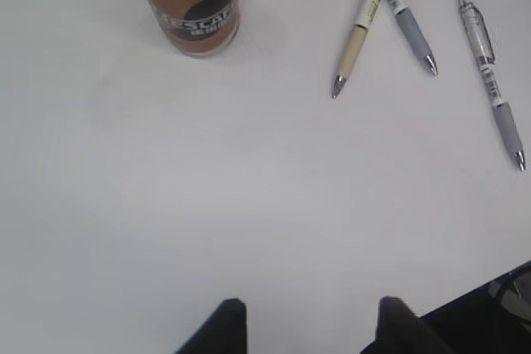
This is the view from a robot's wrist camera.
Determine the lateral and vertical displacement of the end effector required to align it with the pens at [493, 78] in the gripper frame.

145 mm right, 36 mm up.

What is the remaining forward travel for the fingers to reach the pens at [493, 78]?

Around 283 mm.

